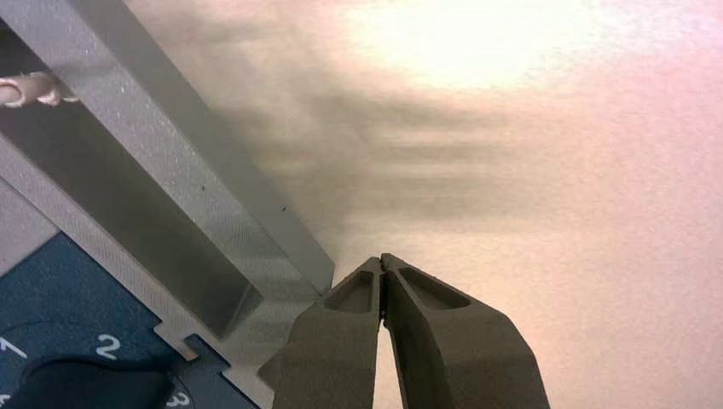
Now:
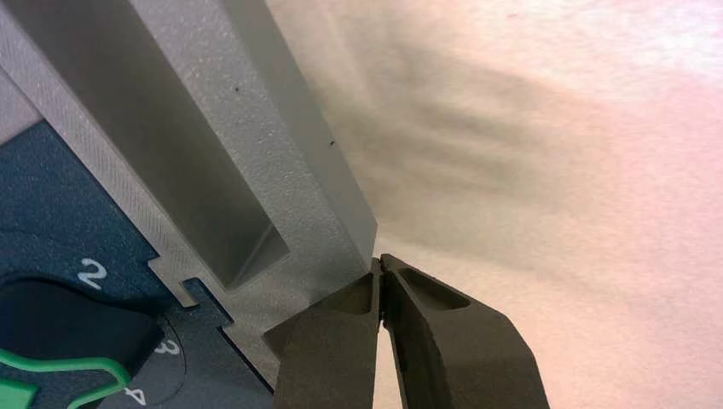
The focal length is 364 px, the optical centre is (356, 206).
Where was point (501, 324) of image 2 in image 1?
on the gripper
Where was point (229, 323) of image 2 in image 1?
moved
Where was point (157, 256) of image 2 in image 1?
moved
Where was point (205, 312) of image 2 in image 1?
moved
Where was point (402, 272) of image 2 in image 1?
on the gripper
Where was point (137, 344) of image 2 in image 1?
moved
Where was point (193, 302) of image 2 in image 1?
moved
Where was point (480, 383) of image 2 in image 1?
on the gripper
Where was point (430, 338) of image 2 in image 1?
on the gripper
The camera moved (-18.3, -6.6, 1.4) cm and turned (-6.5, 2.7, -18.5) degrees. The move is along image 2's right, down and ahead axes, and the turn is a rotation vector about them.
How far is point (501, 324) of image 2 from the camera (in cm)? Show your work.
Same point in image 1: it moves with the camera, so can't triangulate
Depth by eye ≈ 8.1 cm
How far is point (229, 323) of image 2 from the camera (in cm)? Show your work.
Same point in image 1: it moved, so can't triangulate
Depth by eye ≈ 11.9 cm
